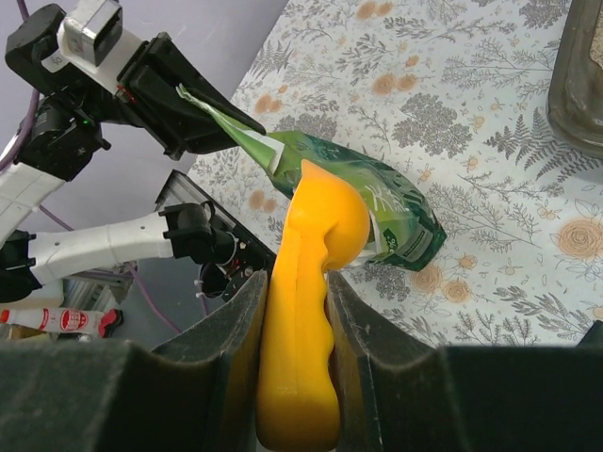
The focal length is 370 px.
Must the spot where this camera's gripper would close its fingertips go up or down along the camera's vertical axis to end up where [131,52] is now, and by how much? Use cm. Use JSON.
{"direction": "up", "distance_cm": 17.4}

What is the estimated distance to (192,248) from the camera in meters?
0.606

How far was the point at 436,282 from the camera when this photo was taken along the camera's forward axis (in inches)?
18.44

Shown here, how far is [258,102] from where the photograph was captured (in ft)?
2.605

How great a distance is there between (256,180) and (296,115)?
0.147m

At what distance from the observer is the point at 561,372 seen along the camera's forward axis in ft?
0.106

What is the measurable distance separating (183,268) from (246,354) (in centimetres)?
74.9

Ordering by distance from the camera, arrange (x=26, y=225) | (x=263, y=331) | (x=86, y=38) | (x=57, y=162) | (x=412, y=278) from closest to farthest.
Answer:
(x=263, y=331) < (x=86, y=38) < (x=57, y=162) < (x=412, y=278) < (x=26, y=225)

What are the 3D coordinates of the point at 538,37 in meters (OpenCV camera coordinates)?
(0.309, -0.252, 0.478)

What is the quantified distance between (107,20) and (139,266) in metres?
0.709

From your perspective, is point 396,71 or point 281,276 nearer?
point 281,276

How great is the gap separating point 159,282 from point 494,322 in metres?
0.675

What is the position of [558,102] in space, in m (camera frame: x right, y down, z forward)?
(0.258, -0.129, 0.368)

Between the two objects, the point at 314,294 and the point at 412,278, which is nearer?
the point at 314,294

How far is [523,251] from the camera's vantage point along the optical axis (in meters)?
0.420

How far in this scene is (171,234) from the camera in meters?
0.577

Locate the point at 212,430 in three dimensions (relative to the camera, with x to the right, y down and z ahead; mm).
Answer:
(-15, 33, 61)

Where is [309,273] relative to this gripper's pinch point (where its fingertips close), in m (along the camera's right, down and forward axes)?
(0.004, -0.002, -0.005)

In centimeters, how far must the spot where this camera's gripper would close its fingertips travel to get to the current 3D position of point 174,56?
27.9

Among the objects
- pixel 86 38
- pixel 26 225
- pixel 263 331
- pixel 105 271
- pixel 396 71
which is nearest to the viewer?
pixel 263 331

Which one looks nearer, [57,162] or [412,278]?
[57,162]

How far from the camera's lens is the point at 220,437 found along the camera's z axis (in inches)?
2.58

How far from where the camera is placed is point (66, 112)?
378mm

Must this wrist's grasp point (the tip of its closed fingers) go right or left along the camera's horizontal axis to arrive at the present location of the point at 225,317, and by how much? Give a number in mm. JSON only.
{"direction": "left", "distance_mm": 18}

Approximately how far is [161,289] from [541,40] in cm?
80.3

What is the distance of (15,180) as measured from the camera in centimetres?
40.6

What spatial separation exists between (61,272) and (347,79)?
1.835ft
